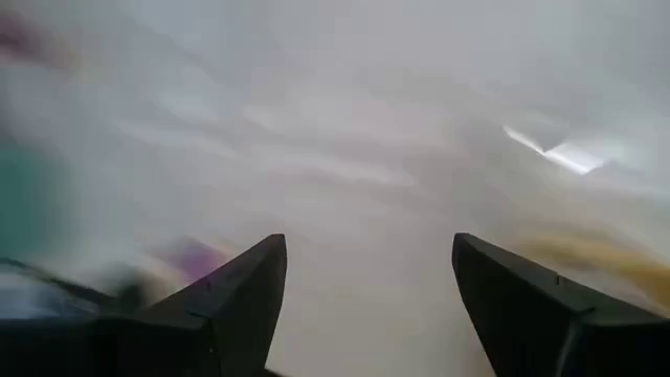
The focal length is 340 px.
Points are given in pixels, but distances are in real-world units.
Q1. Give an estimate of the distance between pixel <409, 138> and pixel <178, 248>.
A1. 26.9 centimeters.

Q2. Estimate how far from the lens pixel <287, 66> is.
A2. 28.5 centimeters.

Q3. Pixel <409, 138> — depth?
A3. 26.2 centimeters.

